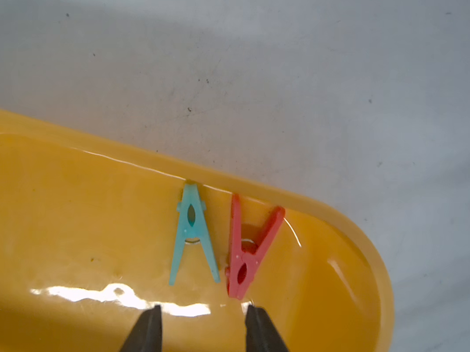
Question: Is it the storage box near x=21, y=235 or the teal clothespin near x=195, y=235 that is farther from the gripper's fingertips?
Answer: The storage box.

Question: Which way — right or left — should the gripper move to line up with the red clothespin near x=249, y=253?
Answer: Right.

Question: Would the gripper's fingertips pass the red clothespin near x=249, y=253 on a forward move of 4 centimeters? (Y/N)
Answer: N.

